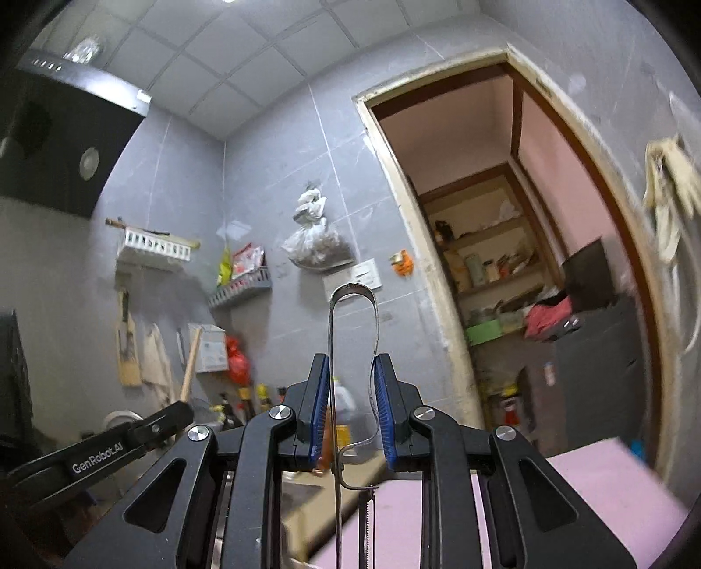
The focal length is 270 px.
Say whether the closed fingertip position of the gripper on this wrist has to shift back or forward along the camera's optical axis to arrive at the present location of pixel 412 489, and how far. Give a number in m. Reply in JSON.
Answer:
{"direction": "forward", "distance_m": 0.269}

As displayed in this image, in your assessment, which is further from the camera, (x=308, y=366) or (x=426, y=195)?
(x=426, y=195)

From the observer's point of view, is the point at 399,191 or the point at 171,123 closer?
the point at 399,191

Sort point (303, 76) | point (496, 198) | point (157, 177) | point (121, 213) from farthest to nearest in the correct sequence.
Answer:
point (496, 198) > point (303, 76) > point (157, 177) > point (121, 213)

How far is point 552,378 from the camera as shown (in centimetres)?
81.9

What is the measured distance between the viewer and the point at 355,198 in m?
0.822

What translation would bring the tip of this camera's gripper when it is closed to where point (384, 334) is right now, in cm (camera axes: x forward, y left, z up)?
(59.8, -10.0, -7.7)

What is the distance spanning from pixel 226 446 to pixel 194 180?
128.2 centimetres

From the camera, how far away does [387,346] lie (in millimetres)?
719

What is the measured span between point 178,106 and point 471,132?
1.958m

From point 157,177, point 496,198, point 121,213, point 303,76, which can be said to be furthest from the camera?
point 496,198

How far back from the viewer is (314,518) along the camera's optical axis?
1.188 ft

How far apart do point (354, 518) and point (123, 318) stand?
2.552 ft

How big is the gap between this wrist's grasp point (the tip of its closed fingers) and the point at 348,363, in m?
0.656

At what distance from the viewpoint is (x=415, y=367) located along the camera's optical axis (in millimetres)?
678

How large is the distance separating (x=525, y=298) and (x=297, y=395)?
1.948m

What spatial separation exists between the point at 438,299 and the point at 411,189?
1.230ft

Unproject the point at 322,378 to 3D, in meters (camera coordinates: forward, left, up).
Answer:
(0.105, 0.010, -0.035)

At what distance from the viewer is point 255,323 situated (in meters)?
0.947

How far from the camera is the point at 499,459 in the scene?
0.180ft

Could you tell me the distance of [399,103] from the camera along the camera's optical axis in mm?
899

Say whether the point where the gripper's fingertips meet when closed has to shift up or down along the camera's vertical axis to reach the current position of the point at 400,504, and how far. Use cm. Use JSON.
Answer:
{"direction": "down", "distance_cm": 33.3}

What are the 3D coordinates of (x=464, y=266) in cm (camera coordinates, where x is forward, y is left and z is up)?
(185.5, -86.3, 19.0)

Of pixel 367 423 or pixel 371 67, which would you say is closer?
pixel 367 423

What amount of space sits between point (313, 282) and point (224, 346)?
38.1 cm

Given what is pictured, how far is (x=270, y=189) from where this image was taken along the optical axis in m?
1.003

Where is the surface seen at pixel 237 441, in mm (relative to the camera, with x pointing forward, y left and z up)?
(69, 34, -46)
